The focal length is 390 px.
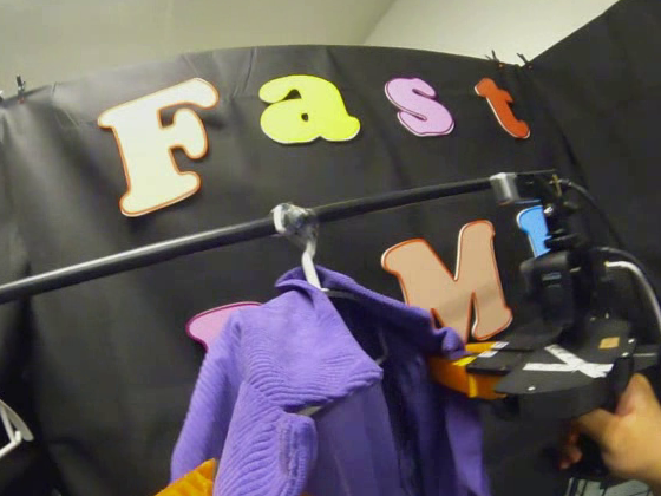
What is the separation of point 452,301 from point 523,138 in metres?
0.70

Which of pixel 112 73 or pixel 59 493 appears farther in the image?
pixel 112 73

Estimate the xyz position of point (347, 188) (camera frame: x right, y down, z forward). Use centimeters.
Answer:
(3.8, -13.7, 76.4)

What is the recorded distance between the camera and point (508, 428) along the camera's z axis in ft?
2.42

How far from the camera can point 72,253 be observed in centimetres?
56.1

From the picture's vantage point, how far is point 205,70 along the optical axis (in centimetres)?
78.4

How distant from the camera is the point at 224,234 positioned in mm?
300

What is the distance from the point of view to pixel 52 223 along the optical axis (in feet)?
1.84

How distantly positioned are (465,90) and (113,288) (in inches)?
44.18

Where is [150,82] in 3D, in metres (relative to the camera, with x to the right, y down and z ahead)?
(-0.387, -0.458, 0.735)

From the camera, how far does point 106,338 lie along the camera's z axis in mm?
532

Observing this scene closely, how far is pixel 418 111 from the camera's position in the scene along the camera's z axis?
0.91 metres

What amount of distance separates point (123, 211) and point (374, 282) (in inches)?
19.70

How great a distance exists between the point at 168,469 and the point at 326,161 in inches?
28.94

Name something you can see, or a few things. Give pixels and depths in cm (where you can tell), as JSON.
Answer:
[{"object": "purple garment", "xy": [302, 410]}, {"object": "black rail", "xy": [137, 256], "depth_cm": 26.5}]

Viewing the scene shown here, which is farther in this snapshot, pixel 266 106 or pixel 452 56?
pixel 452 56

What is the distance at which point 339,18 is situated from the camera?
5.635 feet
